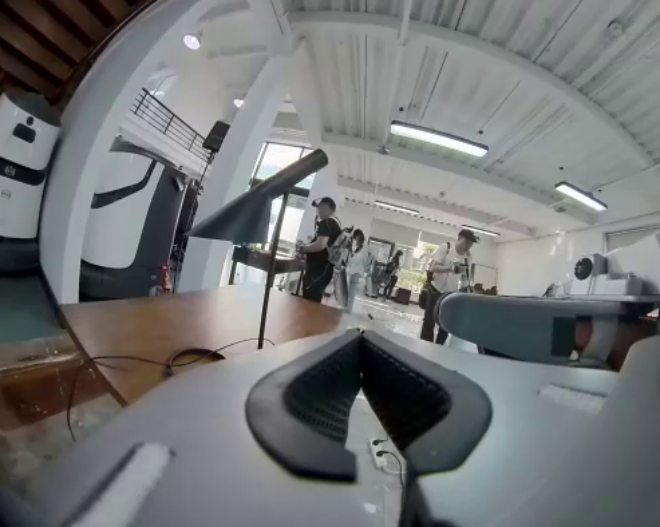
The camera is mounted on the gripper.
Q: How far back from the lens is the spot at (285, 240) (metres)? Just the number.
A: 7.1
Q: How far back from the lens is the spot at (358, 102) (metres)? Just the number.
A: 2.0
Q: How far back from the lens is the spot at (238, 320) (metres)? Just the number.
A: 0.7
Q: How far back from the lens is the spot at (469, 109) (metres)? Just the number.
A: 1.5
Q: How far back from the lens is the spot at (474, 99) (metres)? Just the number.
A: 1.3
